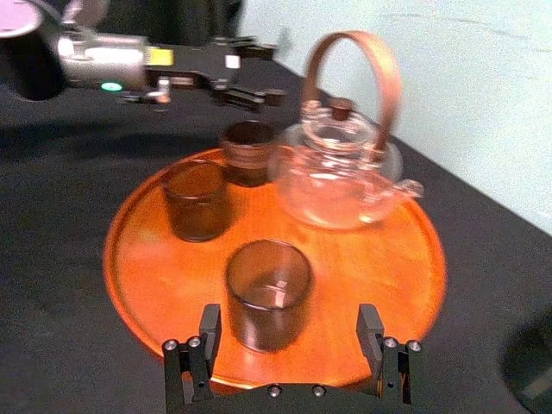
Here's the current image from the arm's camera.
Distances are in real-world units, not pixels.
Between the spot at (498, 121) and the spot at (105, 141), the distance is 21.2 inches.
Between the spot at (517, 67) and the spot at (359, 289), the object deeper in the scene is the spot at (517, 67).
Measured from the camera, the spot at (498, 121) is 16.3 inches away.
